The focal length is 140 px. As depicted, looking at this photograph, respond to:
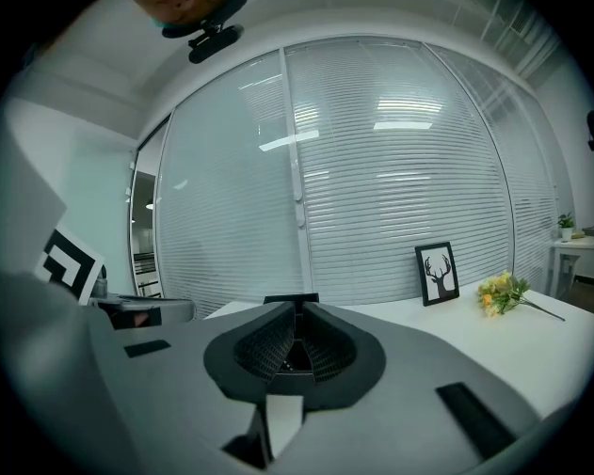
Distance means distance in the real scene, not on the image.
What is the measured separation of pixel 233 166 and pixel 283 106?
398 mm

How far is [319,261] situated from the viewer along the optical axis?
0.54 meters

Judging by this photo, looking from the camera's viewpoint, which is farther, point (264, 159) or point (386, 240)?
point (264, 159)

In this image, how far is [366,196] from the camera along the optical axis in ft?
1.59

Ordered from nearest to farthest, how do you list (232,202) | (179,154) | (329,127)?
(329,127) → (232,202) → (179,154)

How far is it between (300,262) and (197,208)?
2.168 feet

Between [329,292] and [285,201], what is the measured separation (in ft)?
1.33

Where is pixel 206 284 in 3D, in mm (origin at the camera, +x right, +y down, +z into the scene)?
(-508, 266, 703)

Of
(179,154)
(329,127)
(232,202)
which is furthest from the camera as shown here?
(179,154)

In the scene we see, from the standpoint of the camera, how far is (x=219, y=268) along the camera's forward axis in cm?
66.9

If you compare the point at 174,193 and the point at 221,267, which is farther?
the point at 174,193

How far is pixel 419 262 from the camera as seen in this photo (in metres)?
0.41

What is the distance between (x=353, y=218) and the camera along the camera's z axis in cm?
50.0

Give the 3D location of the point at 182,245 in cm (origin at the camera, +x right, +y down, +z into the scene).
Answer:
(-72.5, 5.6, 75.7)

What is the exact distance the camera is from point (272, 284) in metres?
0.59

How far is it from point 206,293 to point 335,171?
2.972ft

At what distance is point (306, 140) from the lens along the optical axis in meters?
0.53

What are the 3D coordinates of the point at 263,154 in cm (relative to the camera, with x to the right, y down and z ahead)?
(-15.6, -38.0, 58.7)

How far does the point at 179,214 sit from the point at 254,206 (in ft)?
1.95

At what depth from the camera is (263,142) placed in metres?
0.58

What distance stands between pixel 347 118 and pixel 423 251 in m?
0.62

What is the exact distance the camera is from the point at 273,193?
1.897 ft

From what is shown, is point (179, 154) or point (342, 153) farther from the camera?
point (179, 154)
